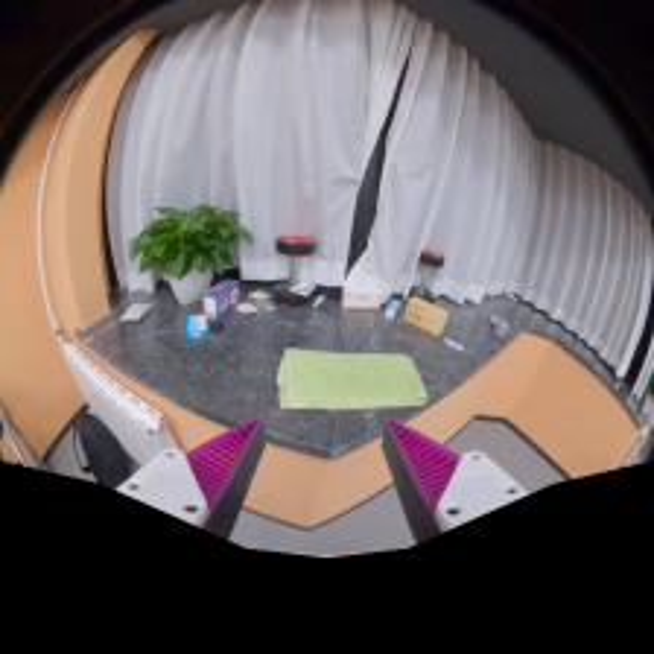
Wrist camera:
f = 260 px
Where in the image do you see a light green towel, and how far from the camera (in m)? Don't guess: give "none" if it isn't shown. (351, 378), 0.68 metres
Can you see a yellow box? Yes.
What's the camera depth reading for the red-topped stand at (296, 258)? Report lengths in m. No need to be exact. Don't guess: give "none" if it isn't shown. About 1.00 metres.
